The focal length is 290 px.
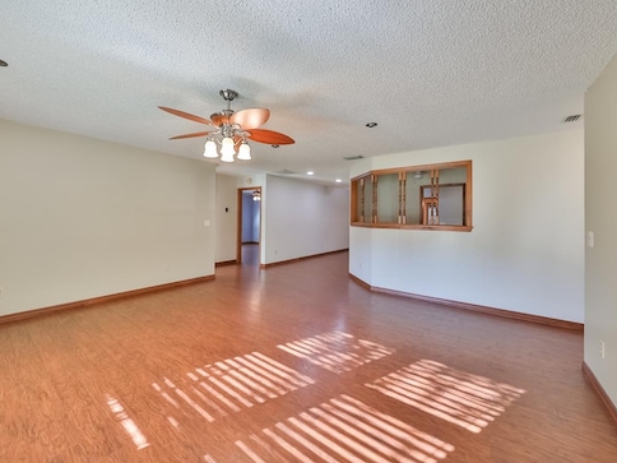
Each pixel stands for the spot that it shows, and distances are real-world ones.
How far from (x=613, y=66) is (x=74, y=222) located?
5.46 meters

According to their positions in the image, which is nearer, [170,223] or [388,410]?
[388,410]

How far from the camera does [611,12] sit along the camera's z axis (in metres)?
1.71

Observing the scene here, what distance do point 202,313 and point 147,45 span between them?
312 cm

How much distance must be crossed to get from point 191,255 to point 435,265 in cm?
417

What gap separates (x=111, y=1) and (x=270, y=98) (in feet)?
4.64

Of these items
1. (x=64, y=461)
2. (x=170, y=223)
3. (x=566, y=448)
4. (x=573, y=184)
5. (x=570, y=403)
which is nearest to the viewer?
(x=64, y=461)

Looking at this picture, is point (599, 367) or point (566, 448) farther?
point (599, 367)

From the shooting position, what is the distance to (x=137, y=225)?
439cm

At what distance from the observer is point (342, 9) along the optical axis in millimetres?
1526

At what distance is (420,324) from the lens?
378cm

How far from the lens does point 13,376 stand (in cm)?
208

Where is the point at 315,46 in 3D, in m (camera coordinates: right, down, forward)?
(0.03, -1.17, 1.84)

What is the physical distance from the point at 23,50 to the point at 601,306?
4329 millimetres

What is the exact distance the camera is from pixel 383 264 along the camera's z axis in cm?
523

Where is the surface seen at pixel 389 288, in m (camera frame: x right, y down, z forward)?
(1.29, 0.95, 5.18)

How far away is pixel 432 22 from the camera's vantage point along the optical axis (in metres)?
1.69

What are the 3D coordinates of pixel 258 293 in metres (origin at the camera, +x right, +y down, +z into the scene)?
(-0.89, 1.04, 4.90)

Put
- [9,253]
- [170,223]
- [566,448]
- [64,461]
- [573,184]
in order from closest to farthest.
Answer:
[64,461] < [566,448] < [9,253] < [573,184] < [170,223]

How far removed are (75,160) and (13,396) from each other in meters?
2.96

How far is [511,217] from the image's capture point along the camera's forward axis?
4214mm

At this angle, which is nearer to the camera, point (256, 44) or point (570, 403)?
point (256, 44)

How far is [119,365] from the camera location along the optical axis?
7.79 ft
